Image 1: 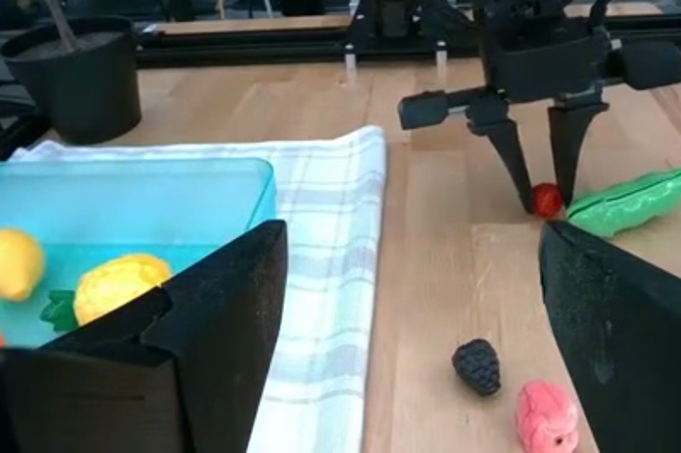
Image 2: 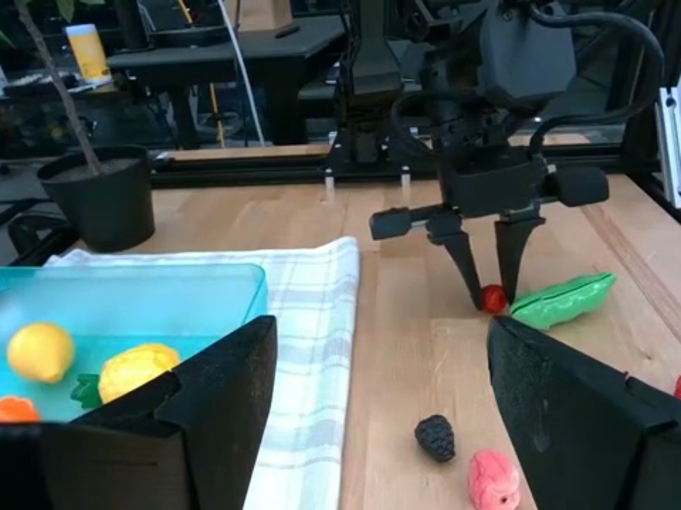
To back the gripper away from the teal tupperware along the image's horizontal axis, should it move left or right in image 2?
right
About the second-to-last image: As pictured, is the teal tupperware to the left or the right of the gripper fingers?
left
